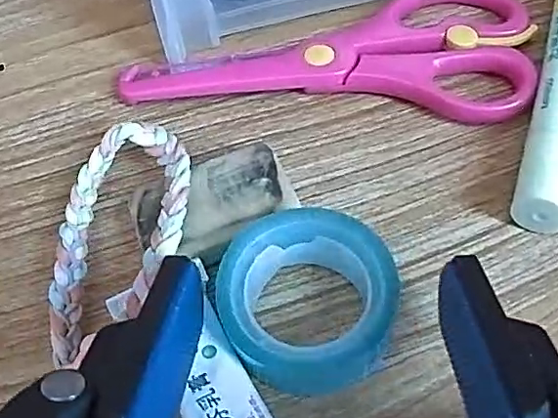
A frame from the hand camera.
What distance is the white ointment tube seen at (556, 135) from the camera at? [inches] -> That's 6 in.
0.9 in: is the blue tape roll wider than that? Yes or no? -> Yes
